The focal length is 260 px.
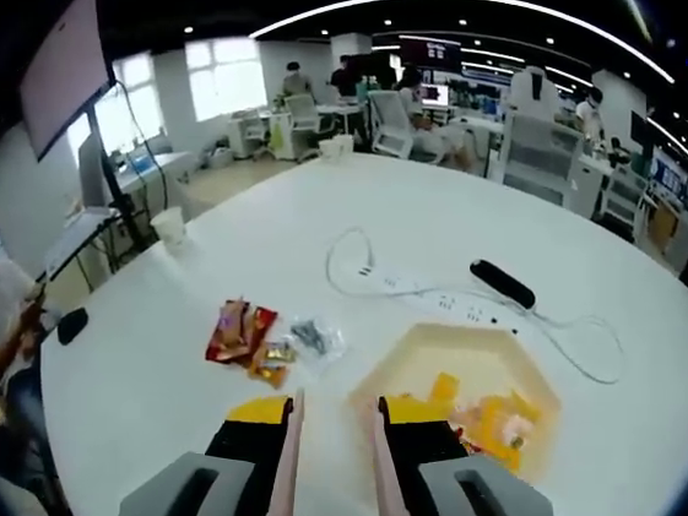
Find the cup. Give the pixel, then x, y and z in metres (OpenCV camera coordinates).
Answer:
(168, 227), at (-0.352, -0.068, 0.437)

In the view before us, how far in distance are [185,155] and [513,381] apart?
226.7cm

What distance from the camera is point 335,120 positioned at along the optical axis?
322.6 cm

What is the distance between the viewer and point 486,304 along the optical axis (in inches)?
12.54

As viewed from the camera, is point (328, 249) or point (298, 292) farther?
point (328, 249)

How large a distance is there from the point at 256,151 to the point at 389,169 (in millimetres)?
3974

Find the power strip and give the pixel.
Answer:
(449,304)

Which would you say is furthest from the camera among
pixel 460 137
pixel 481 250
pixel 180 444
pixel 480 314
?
pixel 460 137

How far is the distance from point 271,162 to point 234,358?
12.902 feet

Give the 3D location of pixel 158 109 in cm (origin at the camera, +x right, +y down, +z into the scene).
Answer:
(-303.9, -257.2, 299.2)

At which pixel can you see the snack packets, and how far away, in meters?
(238, 332), 0.271 meters

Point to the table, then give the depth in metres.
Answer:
(161, 378), 0.246 metres

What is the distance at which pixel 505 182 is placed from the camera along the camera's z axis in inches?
48.14

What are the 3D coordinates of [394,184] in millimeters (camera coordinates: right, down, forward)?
(133, -196, 662)

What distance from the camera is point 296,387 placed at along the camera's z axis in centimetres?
24.5

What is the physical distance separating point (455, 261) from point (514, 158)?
3.851 ft

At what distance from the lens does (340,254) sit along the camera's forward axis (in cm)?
42.8

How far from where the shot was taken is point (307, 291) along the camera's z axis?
36.4cm

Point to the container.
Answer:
(462,365)

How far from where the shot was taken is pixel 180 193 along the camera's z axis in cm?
198.1

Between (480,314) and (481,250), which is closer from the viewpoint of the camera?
(480,314)

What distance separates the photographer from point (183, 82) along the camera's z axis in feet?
10.17

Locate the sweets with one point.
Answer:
(498, 418)
